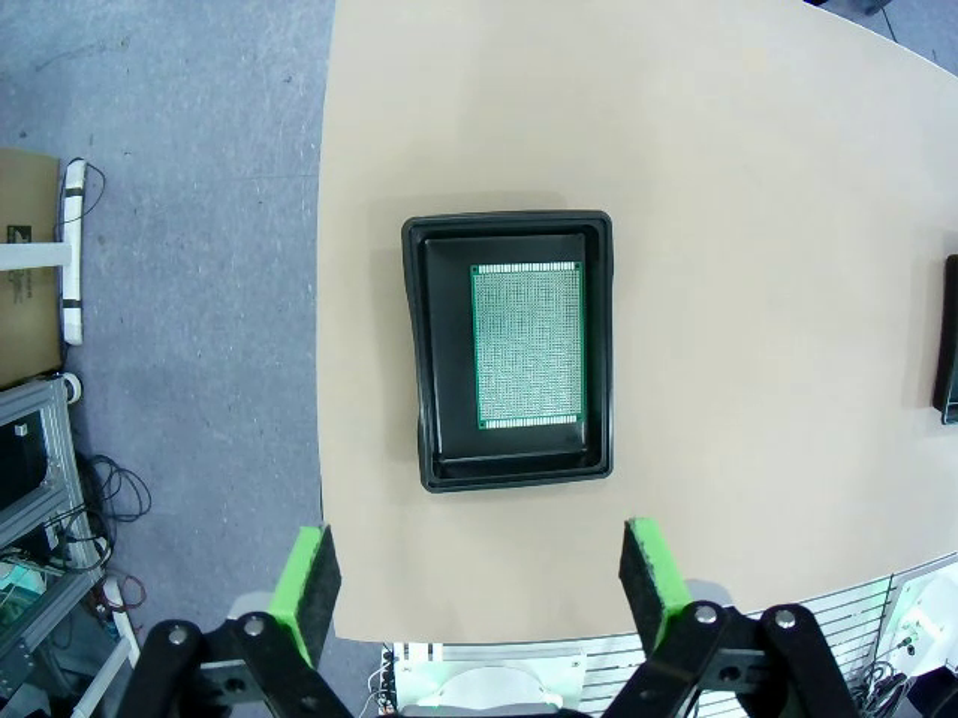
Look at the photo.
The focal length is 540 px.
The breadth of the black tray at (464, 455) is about 13 cm.
